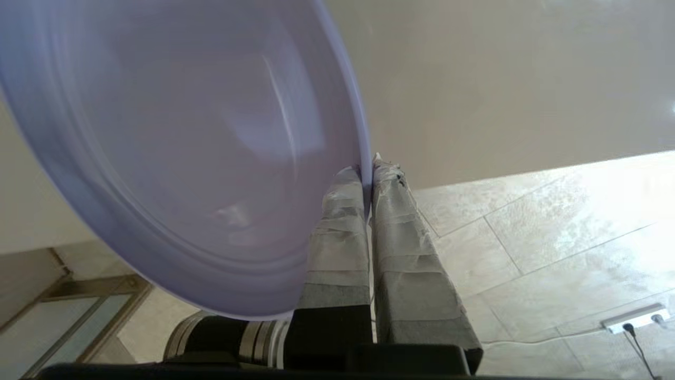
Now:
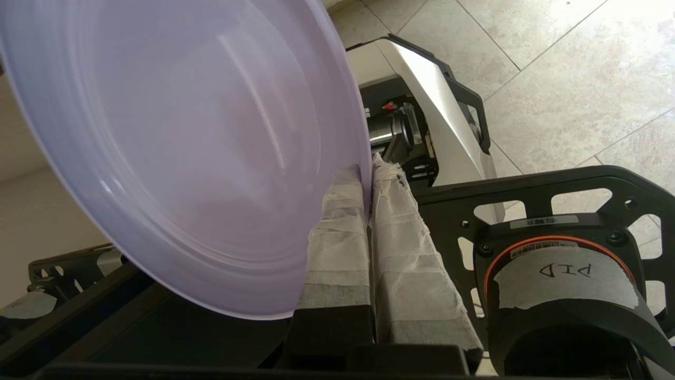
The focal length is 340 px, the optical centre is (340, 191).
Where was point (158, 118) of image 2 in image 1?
out of view
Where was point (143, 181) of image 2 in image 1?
out of view
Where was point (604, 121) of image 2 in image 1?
[493, 192]
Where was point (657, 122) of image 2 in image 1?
[527, 197]
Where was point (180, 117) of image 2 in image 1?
out of view
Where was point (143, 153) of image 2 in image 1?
out of view
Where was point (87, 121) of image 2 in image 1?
out of view
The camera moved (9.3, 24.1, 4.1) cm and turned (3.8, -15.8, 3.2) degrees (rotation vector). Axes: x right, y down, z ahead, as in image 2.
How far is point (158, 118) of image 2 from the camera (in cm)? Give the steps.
In image 1: out of view, so can't triangulate
Depth ≈ 20.4 cm
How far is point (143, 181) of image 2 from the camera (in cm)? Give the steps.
In image 1: out of view, so can't triangulate
Depth ≈ 21.3 cm
